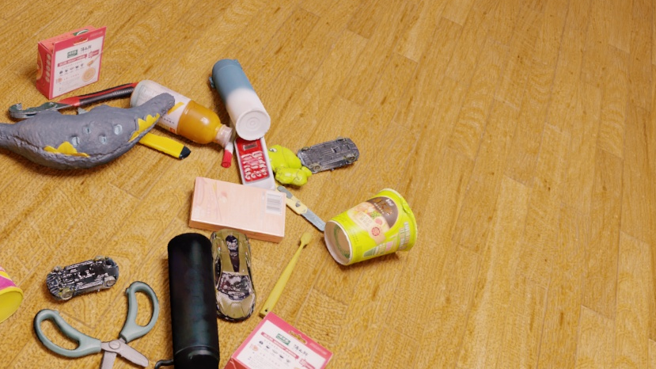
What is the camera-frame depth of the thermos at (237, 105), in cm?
135.3
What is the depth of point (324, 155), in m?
1.335
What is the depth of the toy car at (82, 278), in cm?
104.7
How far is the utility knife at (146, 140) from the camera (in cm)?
128.0
